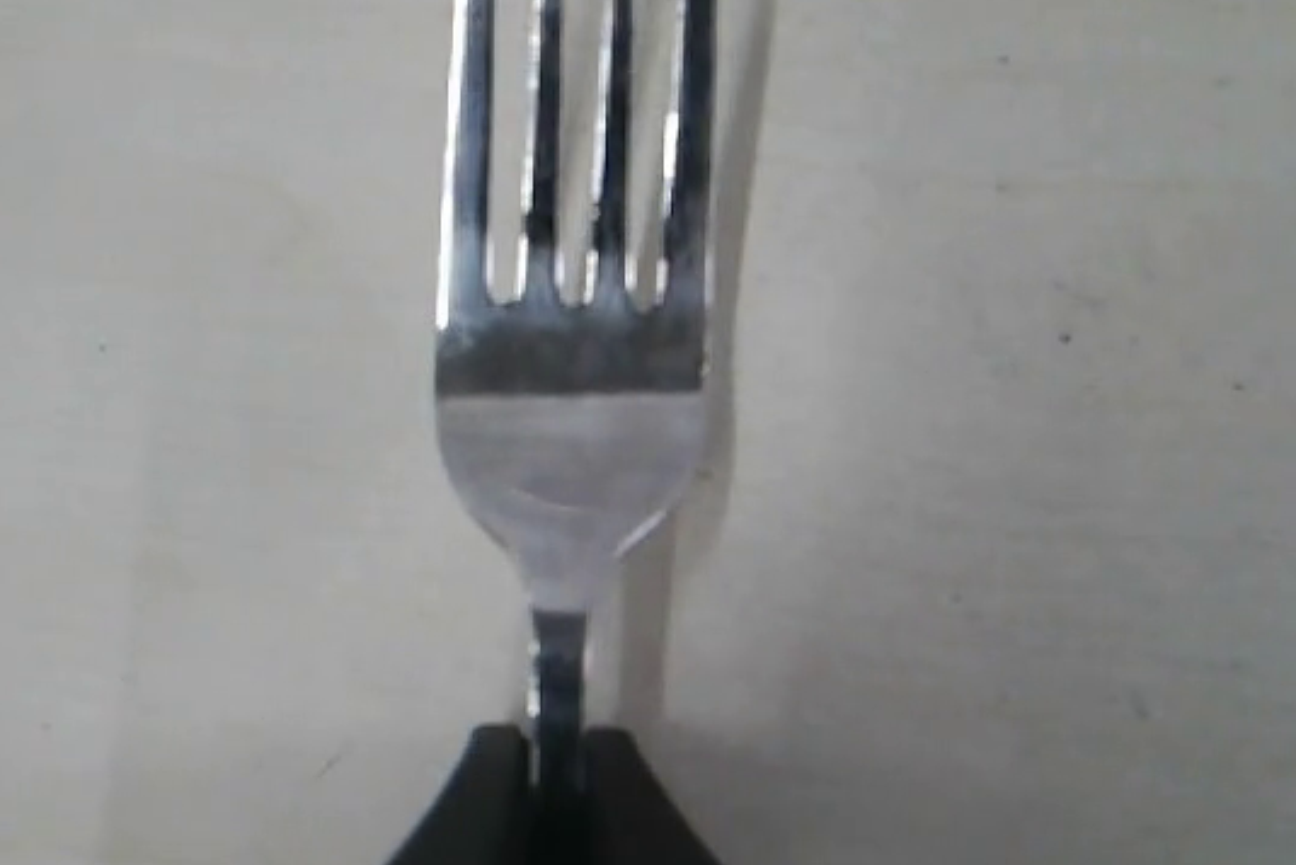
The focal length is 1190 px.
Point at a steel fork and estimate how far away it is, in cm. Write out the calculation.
Location: (572, 408)
Edges: (437, 387), (704, 394)
Size in the image = √((704 − 437)² + (394 − 387)²) = 267 px
Actual size ≈ 2.7 cm
Depth = focal length × actual size ÷ size in the image = 1190 × 2.7 ÷ 267 = 12.0 cm
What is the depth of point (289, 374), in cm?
14.1
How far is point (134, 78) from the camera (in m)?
0.148
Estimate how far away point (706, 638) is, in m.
0.127
